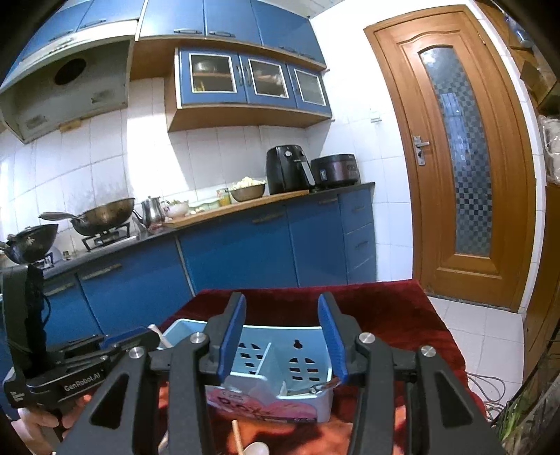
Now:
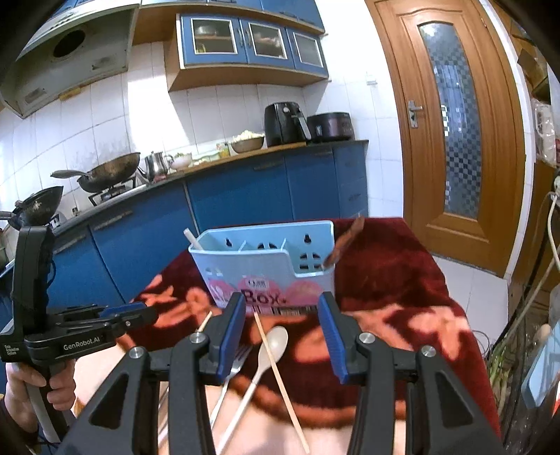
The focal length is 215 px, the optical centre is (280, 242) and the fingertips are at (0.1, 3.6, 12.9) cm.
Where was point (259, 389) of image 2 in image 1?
out of view
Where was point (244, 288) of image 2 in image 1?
[219, 396]
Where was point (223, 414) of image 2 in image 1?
out of view
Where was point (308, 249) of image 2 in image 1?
[299, 354]
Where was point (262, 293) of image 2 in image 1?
[240, 404]
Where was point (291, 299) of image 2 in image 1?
[276, 413]
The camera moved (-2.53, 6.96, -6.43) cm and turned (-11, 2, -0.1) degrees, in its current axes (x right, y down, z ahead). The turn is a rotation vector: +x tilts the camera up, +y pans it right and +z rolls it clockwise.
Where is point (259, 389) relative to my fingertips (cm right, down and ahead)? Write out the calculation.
In image 1: out of view, so can't triangulate
Depth by eye: about 18.2 cm
Right of the camera: about -2.2 cm
Down from the camera: about 15.0 cm
From the fingertips = (right, down, depth) - fingertips = (-2.2, 15.0, 18.2) - (0.1, 3.6, 12.9) = (-2.3, 11.4, 5.3) cm
Is that point where the fingertips would close? no
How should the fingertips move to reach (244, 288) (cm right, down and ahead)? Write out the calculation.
In image 1: (219, 396)
Lens distortion: too large to triangulate
Depth by eye: about 27.3 cm
Right of the camera = (x - centre x) * depth / focal length = (244 - 280) * 27.3 / 215 = -4.6 cm
Down from the camera = (y - centre y) * depth / focal length = (288 - 242) * 27.3 / 215 = 5.8 cm
From the fingertips = (right, down, depth) - fingertips = (-4.6, 5.8, 27.3) - (0.1, 3.6, 12.9) = (-4.7, 2.2, 14.4) cm
Is that point where the fingertips would close? no
